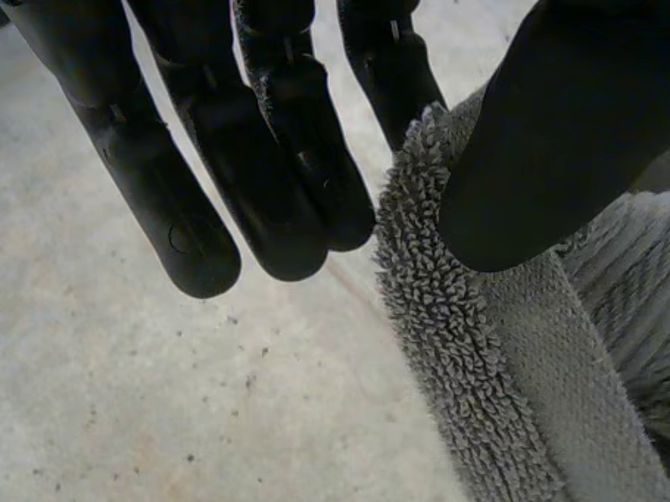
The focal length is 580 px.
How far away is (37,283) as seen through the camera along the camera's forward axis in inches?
32.15

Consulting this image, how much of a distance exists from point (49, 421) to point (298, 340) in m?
0.31

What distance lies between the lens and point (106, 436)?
2.177ft

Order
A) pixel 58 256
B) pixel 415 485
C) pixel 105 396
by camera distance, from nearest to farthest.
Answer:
pixel 415 485 → pixel 105 396 → pixel 58 256

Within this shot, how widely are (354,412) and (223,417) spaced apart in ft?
0.49

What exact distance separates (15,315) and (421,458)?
1.896ft

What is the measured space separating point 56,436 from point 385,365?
39.5cm

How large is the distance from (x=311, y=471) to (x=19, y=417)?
1.233ft

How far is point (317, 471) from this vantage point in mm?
590

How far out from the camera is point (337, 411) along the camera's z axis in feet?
2.04

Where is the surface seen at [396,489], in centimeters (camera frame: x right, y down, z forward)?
(6.2, 24.0, 56.5)

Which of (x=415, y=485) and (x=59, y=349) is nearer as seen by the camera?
(x=415, y=485)

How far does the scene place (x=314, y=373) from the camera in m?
0.65

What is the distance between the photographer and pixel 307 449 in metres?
0.61

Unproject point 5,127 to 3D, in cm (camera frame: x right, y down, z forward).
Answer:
(-57.3, -21.4, 103.6)

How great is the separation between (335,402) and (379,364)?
0.07m

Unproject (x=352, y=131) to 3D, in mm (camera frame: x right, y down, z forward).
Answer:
(26, -171, 844)

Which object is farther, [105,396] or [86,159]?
[86,159]

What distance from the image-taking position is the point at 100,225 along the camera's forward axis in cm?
85.4

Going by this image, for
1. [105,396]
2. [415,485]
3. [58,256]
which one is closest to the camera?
[415,485]

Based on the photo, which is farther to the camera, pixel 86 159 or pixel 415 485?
pixel 86 159

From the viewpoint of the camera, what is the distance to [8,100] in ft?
3.54

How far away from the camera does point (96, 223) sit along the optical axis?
860 mm
